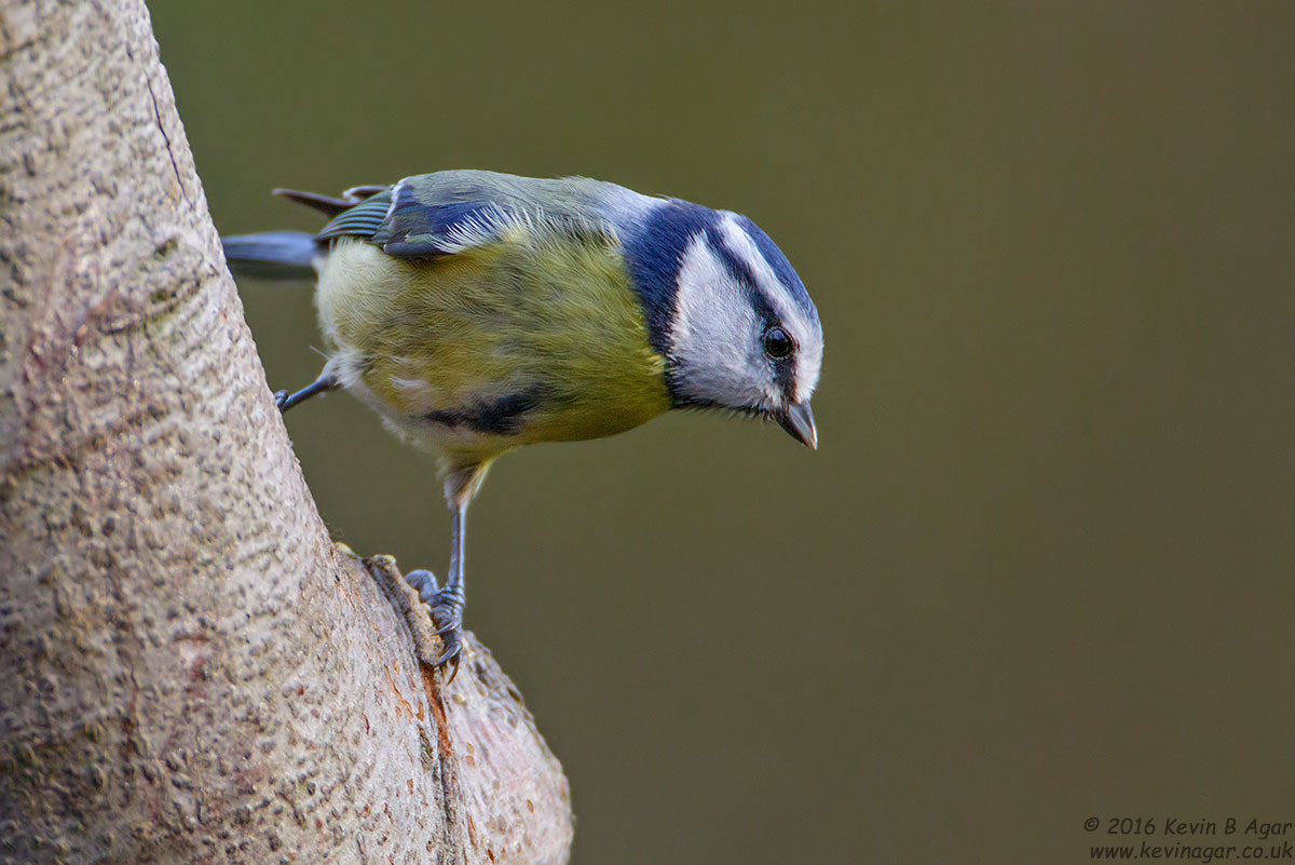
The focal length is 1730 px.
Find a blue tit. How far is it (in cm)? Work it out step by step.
Position in the image: (540, 321)
Edge pixels: (234, 270), (820, 332)
Size in the image = √((820 - 234)² + (332 - 270)²) = 589 px
Physical size ≈ 9.0 cm
Depth = focal length · physical size / size in the image = 1730 · 9.0 / 589 = 26.4 cm
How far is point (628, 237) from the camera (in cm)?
26.5
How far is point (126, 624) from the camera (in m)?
0.183
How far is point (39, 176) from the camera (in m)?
0.175
